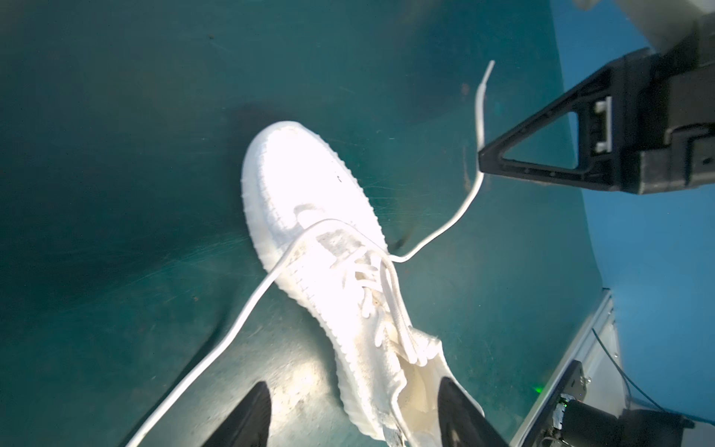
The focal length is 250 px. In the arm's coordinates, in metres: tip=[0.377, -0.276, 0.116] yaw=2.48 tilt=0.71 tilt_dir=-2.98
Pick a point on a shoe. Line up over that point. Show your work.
Shoe: pixel (301, 188)
Spot straight below the gripper: (277, 323)
Gap right in the picture ~ 0.005 m
Gap up in the picture ~ 0.086 m
Picture right, in the arm's axes = (cos(yaw), sin(yaw)) = (cos(2.48), sin(2.48)) = (-0.789, 0.614)
Picture up, in the arm's axes = (-sin(yaw), cos(yaw)) = (-0.614, -0.789)
Move = gap right * picture right + gap up * picture up = 0.005 * (-0.789, 0.614) + 0.086 * (-0.614, -0.789) = (-0.057, -0.065) m
New position = tip + move = (0.377, -0.276) + (-0.057, -0.065) = (0.320, -0.341) m
Distance to move = sqrt((-0.057)**2 + (-0.065)**2) = 0.086 m
Lined up to begin with (within 0.02 m)? 0.086 >= 0.02, so no
